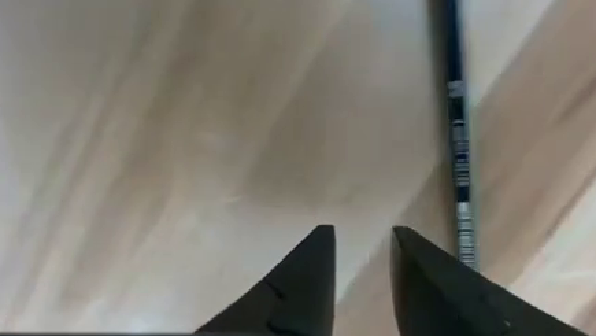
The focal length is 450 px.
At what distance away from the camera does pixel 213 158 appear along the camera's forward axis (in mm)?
121

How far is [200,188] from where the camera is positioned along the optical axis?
4.84 inches

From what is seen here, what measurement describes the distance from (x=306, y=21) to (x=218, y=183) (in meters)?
0.048

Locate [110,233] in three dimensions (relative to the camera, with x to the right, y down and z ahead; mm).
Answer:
(-52, 18, 127)

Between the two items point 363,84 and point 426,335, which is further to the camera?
point 363,84

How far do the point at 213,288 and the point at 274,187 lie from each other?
37 mm

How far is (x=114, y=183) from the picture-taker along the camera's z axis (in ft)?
0.401

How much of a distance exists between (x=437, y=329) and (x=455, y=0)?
80 millimetres

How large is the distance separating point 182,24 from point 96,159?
0.139ft

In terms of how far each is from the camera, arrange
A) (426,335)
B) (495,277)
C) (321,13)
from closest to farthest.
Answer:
(426,335) < (321,13) < (495,277)

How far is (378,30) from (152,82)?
5.8 cm

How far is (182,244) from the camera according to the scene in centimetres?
12.8

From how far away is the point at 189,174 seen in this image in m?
0.122

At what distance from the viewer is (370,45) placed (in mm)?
112

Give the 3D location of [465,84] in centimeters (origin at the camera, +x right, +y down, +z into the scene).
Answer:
(4.5, -2.2, 11.6)

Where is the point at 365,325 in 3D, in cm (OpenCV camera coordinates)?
(2.1, 4.9, 13.8)

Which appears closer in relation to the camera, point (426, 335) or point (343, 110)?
point (426, 335)

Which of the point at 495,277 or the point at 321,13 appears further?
the point at 495,277

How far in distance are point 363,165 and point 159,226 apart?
2.34 inches

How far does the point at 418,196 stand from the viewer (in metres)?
0.125

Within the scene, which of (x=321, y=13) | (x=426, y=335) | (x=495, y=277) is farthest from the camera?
(x=495, y=277)

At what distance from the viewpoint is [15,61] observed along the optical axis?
0.112 meters

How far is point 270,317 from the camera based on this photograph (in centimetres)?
6.3
